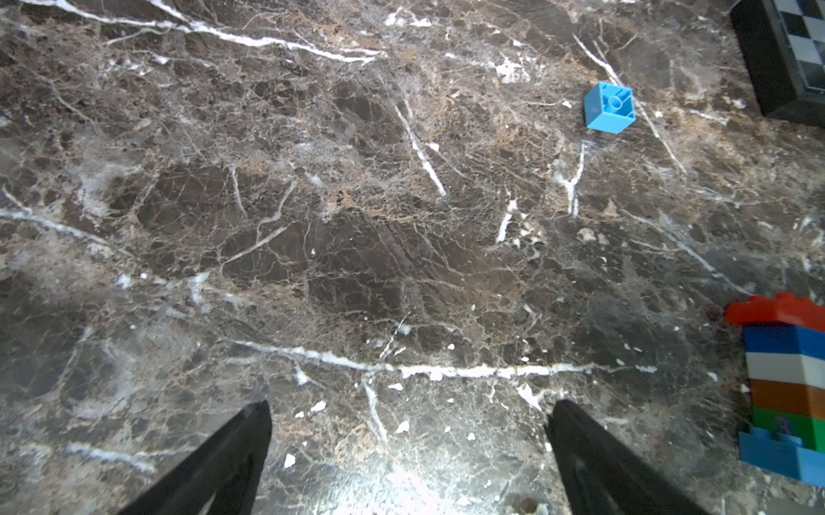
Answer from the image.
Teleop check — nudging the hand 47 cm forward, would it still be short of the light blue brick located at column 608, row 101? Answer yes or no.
No

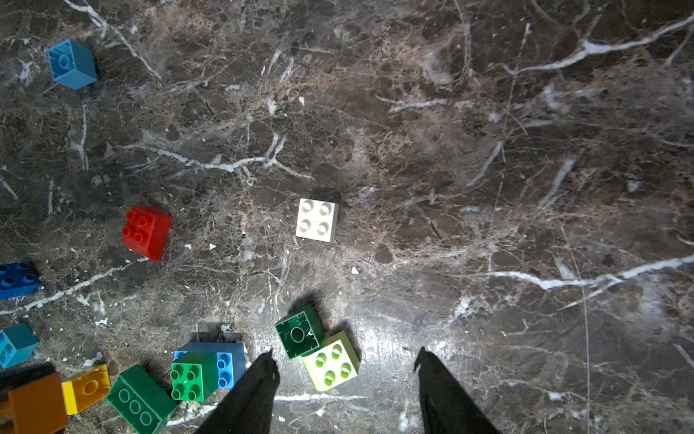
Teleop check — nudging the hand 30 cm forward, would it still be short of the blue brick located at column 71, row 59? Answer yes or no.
No

